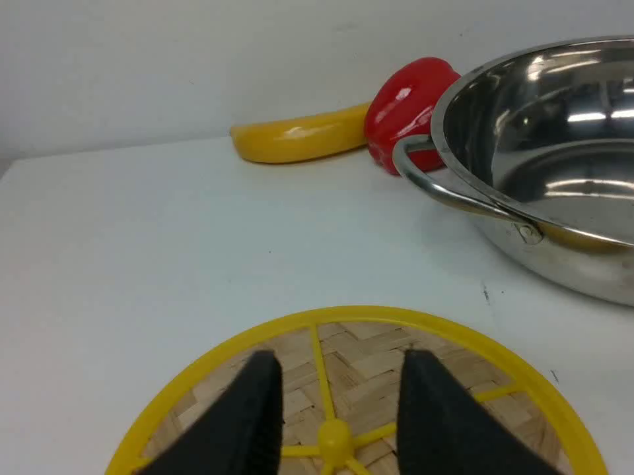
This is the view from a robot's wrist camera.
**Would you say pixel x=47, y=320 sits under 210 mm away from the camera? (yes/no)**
no

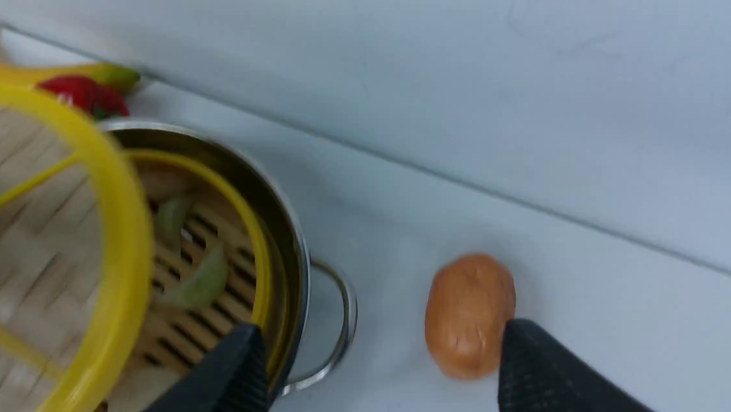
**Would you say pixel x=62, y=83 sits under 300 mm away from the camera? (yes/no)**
no

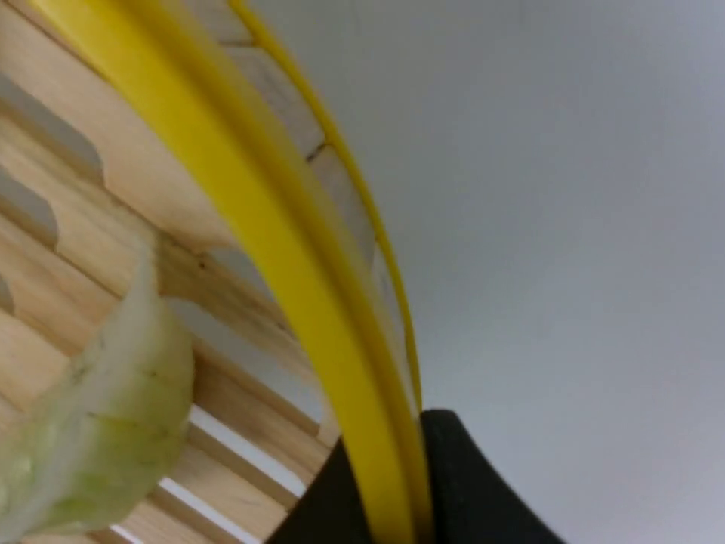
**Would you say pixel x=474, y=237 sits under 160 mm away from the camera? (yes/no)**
no

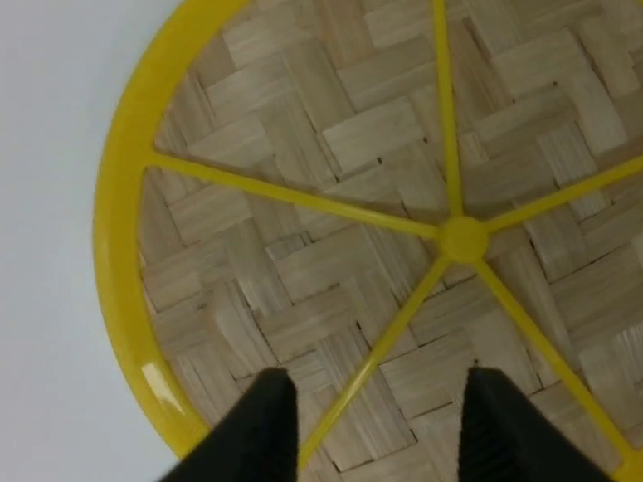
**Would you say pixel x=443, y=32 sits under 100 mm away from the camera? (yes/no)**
no

